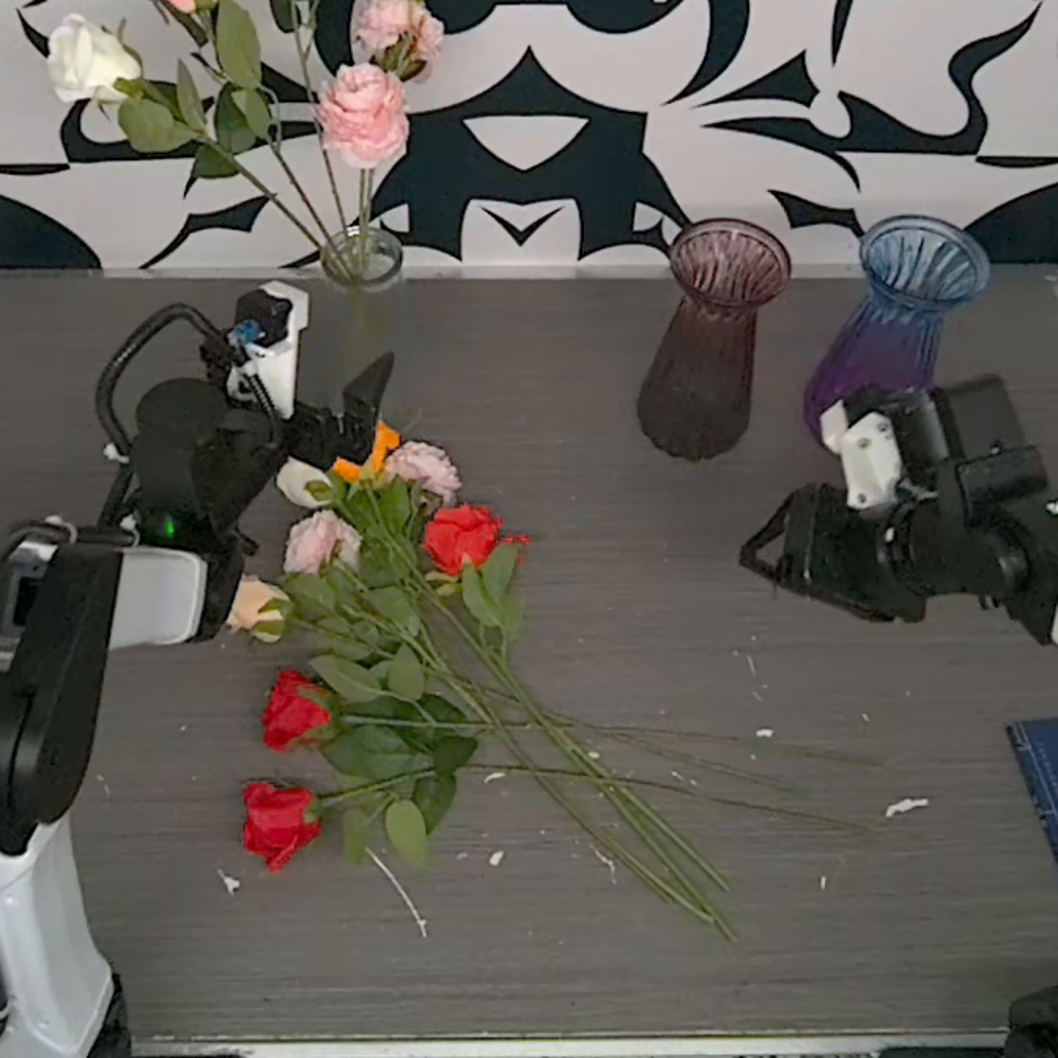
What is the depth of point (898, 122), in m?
1.160
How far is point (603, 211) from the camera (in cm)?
123.9
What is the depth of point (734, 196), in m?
1.217
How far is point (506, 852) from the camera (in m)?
0.866
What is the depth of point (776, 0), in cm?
105.8
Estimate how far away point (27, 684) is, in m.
0.526
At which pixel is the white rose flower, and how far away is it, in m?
(88, 60), 0.766 m
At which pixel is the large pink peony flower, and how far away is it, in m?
(362, 109), 0.881 m
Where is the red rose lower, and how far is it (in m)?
(277, 821), 0.838 m
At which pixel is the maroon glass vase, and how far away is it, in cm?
(704, 358), 101.3 cm
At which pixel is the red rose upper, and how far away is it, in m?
(460, 539), 0.978 m
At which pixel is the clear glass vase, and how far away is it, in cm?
(359, 257), 99.9 cm
